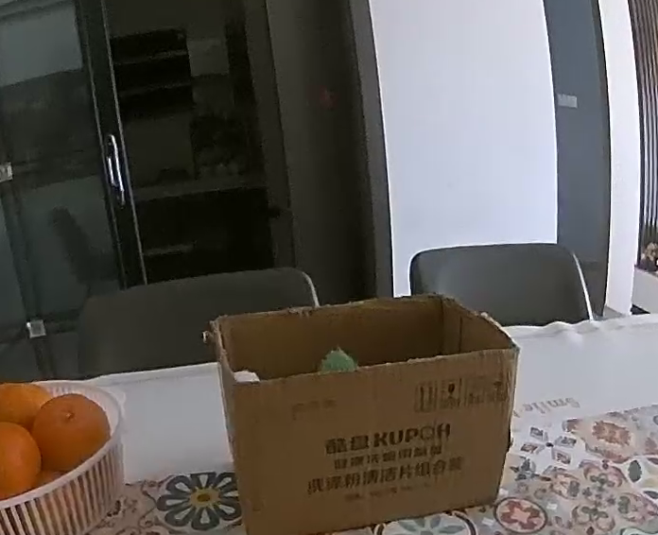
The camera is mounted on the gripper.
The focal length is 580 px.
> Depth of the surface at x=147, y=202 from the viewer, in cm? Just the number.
175.2
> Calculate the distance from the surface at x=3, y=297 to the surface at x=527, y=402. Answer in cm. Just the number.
153.4
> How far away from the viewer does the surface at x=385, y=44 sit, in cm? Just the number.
159.1
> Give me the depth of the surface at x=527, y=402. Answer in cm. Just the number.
66.9
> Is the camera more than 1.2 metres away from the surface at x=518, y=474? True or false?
false
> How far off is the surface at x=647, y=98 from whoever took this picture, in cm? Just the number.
266.3
